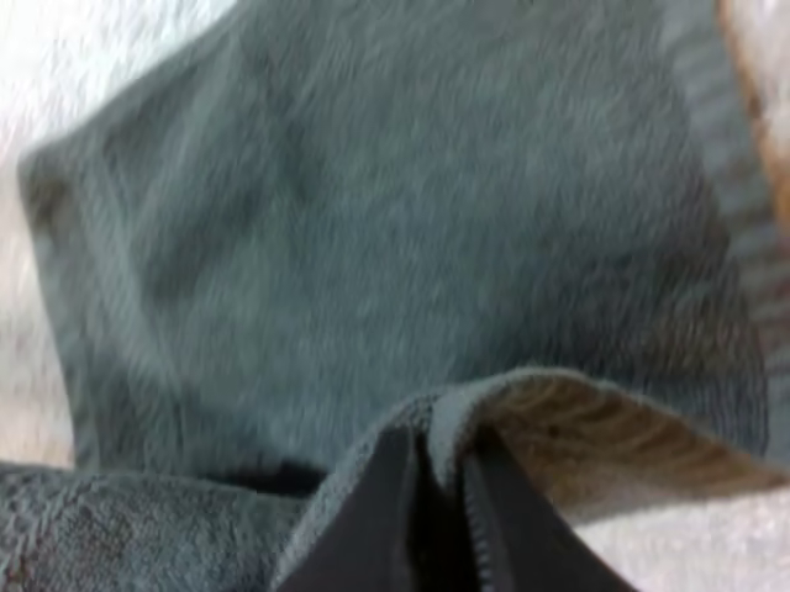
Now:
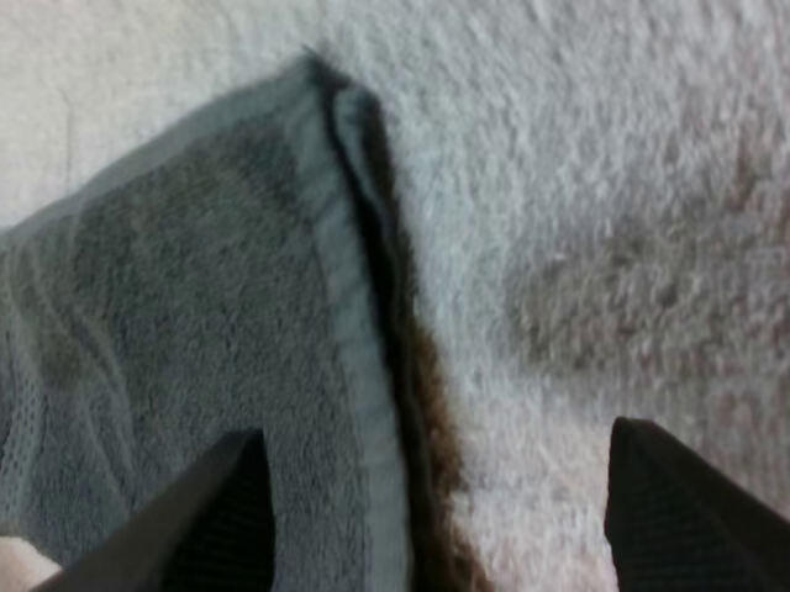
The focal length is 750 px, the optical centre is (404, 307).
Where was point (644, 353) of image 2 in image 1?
out of view
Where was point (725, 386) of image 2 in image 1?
out of view
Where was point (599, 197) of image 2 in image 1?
out of view
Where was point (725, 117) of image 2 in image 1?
out of view
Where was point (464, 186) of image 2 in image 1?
out of view
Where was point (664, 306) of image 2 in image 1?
out of view
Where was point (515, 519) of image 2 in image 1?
out of view
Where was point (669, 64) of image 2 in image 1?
out of view
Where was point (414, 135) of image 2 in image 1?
out of view
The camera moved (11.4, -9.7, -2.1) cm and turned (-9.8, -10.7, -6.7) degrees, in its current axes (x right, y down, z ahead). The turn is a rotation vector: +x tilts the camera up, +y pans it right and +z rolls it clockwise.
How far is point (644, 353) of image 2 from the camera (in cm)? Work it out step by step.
In image 1: out of view, so can't triangulate
Depth ≈ 13.1 cm
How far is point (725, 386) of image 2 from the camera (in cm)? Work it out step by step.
In image 1: out of view, so can't triangulate
Depth ≈ 12.1 cm
